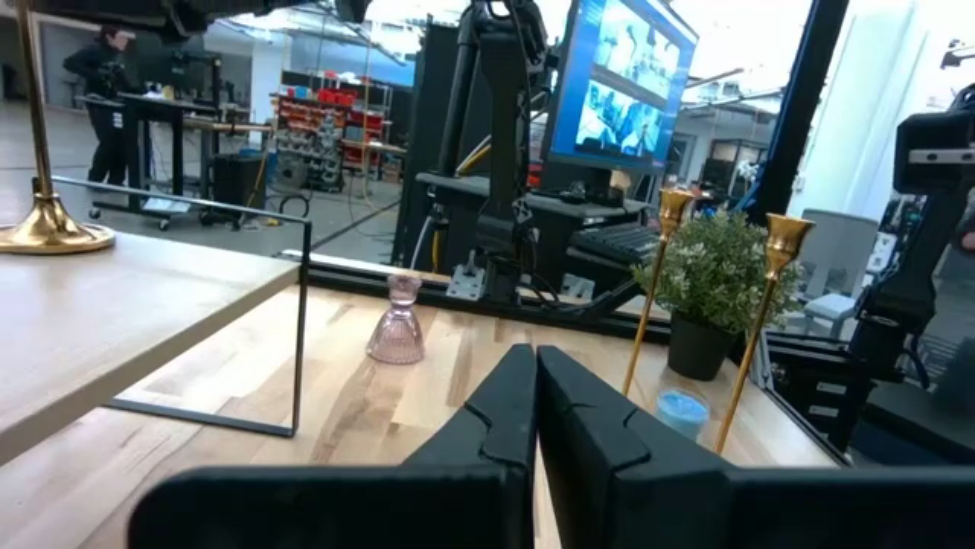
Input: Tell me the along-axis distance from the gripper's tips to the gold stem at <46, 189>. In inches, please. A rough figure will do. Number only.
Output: 9
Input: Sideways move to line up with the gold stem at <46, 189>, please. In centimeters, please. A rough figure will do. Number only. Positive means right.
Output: -31
